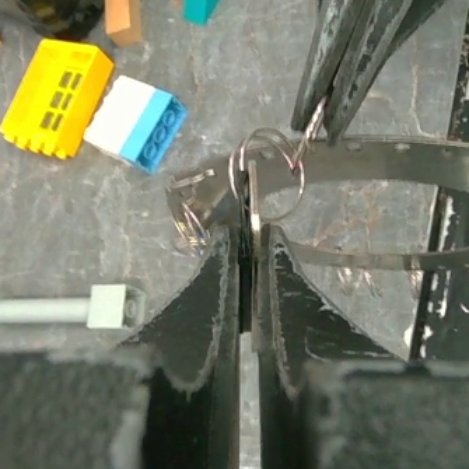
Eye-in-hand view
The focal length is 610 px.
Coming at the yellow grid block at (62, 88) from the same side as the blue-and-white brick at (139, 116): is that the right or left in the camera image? right
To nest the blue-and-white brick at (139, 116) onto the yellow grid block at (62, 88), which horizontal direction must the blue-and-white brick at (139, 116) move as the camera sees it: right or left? left
